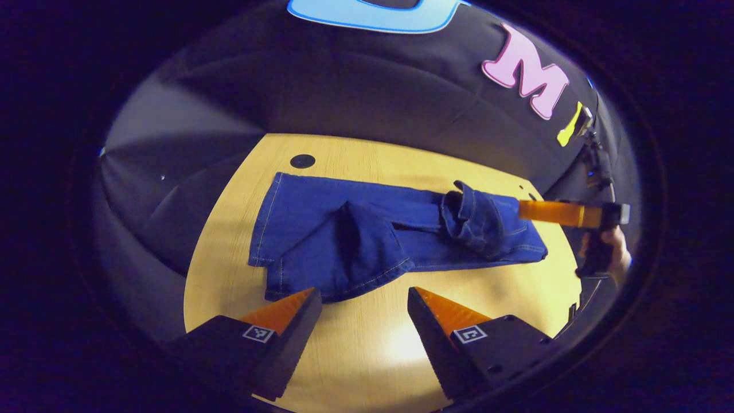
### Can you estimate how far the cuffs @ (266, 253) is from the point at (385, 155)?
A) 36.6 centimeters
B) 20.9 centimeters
A)

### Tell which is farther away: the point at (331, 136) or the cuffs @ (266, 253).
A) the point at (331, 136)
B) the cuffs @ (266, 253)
A)

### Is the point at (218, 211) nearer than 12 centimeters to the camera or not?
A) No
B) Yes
A)

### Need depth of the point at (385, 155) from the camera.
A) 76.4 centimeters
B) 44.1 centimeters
B)

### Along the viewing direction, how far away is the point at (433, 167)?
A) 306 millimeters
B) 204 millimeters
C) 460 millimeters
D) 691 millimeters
C)

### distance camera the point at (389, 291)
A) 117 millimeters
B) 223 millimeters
B)

